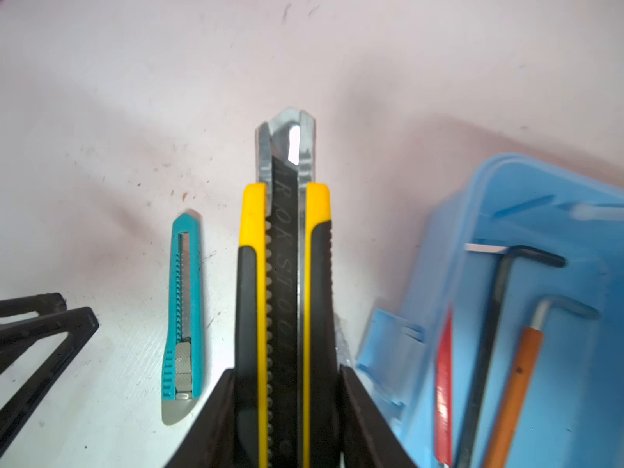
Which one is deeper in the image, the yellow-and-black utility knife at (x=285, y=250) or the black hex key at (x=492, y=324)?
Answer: black hex key
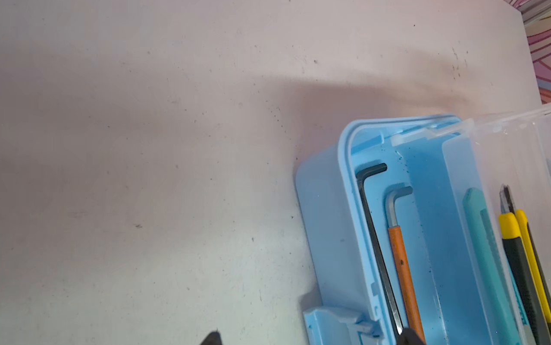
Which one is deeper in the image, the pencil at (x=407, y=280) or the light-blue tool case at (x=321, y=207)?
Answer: pencil
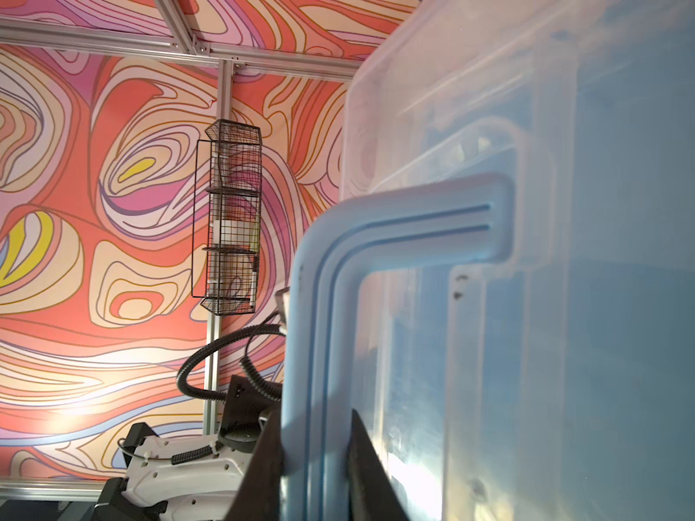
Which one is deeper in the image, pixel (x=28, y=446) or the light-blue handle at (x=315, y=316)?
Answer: pixel (x=28, y=446)
